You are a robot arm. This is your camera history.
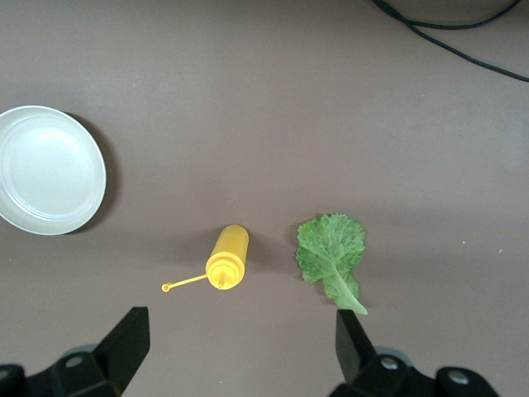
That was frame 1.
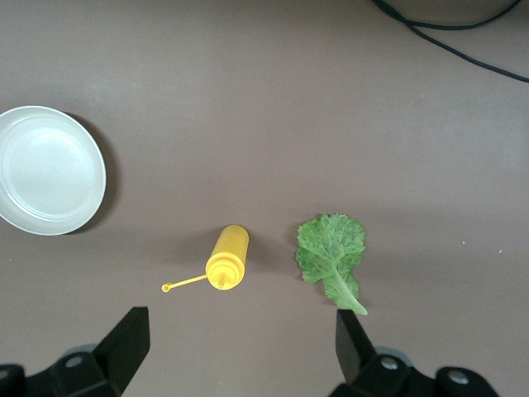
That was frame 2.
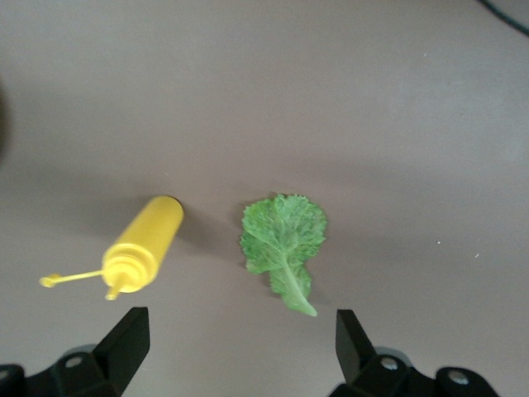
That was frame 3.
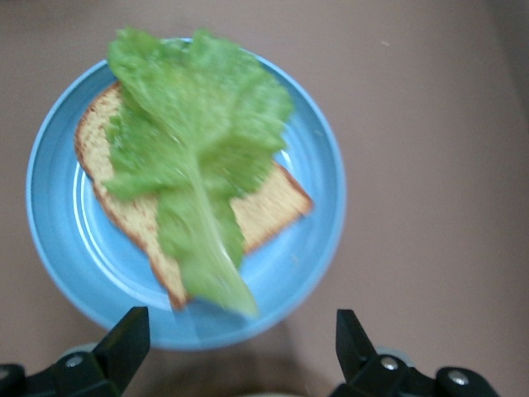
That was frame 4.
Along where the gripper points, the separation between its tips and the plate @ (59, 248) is three centimetres.
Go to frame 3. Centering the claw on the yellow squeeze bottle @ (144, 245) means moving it ten centimetres to the left and zero centimetres up.
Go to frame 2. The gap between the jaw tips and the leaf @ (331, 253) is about thirty-six centimetres.
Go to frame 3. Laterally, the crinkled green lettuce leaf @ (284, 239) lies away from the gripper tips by four centimetres to the right.
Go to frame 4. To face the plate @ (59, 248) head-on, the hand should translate eleven centimetres to the left and three centimetres up.
